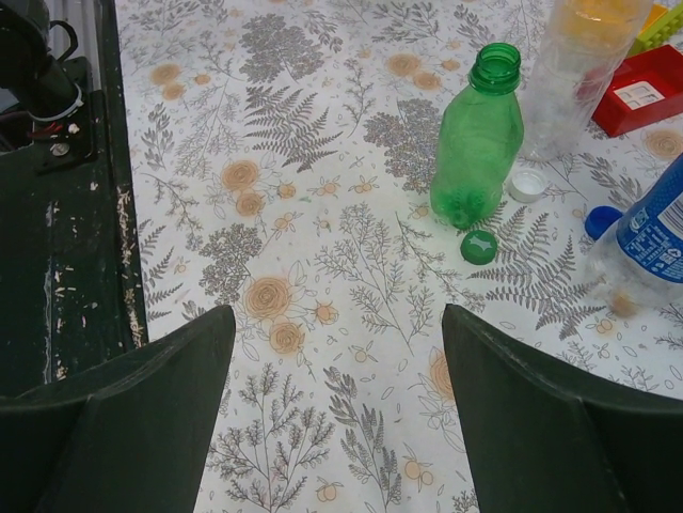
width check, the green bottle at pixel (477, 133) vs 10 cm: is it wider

No.

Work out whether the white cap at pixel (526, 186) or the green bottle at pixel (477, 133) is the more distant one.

The white cap sits farther back.

